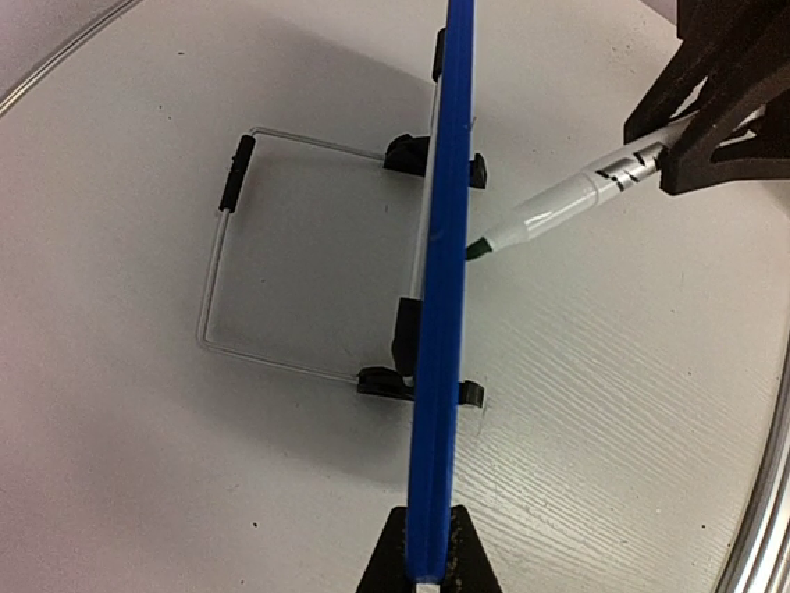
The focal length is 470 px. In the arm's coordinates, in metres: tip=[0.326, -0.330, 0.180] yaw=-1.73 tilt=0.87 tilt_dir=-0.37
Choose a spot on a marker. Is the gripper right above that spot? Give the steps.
Marker: at (626, 167)
Where the gripper would land: (364, 489)
Gap right in the picture ~ 0.041 m
Gap up in the picture ~ 0.079 m
Picture right, in the arm's axes = (cos(yaw), sin(yaw)) = (cos(-1.73), sin(-1.73)) = (-0.159, -0.987)
Picture up, in the arm's axes = (-sin(yaw), cos(yaw)) = (0.987, -0.159)
Move = gap right * picture right + gap up * picture up = 0.041 * (-0.159, -0.987) + 0.079 * (0.987, -0.159) = (0.071, -0.053) m
New position = tip + move = (0.326, -0.330) + (0.071, -0.053) = (0.397, -0.383) m
Length of the move = sqrt(0.071**2 + (-0.053)**2) = 0.089 m
Lined up (within 0.02 m)? 0.089 >= 0.02, so no
